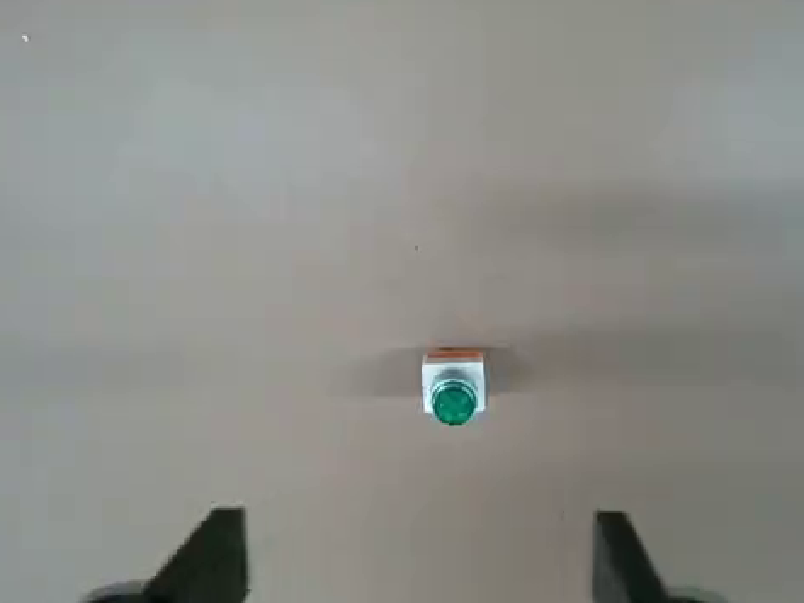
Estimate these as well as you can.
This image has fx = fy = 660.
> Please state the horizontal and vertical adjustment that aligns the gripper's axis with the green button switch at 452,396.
right 0.2 centimetres; down 2.3 centimetres
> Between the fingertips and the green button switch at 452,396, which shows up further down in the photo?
the fingertips
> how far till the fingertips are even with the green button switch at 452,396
21.3 centimetres
